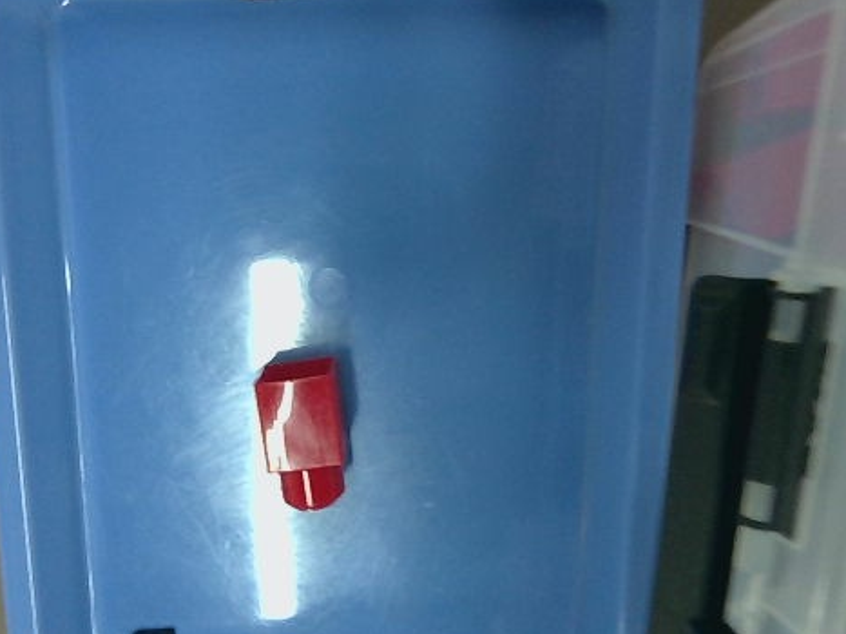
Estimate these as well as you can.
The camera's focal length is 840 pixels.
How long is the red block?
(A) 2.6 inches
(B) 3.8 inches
A
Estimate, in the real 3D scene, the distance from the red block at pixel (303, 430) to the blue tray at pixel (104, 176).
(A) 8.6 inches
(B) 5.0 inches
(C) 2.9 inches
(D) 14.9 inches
B
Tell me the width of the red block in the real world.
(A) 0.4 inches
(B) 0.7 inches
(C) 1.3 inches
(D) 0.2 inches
C
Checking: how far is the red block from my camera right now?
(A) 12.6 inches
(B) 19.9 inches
A
